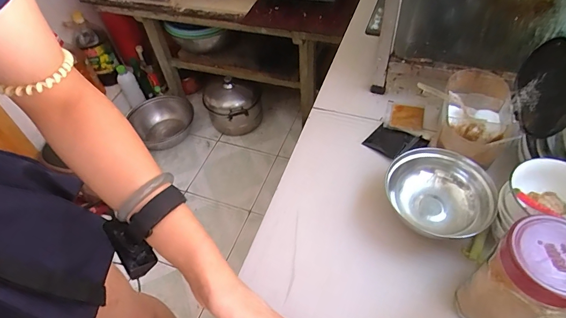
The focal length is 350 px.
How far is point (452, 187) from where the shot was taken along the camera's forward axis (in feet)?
1.677

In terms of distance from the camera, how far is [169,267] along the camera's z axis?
121.6 centimetres

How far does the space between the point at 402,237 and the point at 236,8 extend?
1019 millimetres

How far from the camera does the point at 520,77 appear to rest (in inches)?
21.72

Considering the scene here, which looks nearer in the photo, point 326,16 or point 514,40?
point 514,40

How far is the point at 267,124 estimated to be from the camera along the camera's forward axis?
5.321ft

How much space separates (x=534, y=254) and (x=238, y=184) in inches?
48.26

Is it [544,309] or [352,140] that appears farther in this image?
[352,140]

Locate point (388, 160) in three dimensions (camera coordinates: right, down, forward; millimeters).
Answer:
(178, 2, 594)

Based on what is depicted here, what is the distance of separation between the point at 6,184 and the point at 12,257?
93 millimetres

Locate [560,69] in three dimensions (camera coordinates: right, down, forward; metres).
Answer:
(0.368, -0.119, 0.466)

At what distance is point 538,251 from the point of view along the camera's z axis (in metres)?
0.316

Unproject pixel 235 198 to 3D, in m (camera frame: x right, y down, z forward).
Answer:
(-0.193, 0.161, 1.419)

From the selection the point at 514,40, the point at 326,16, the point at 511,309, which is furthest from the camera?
the point at 326,16

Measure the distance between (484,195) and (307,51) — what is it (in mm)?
897

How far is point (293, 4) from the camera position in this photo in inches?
45.11

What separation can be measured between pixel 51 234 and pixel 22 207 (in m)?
0.054

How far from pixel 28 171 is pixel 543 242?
24.23 inches

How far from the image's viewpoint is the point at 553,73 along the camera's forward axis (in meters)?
0.474

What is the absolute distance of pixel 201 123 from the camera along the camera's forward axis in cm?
165.5

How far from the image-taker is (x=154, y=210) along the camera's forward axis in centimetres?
35.9

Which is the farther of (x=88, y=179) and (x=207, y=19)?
(x=207, y=19)

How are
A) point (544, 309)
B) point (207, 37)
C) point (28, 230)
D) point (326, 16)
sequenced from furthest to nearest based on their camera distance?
point (207, 37), point (326, 16), point (28, 230), point (544, 309)
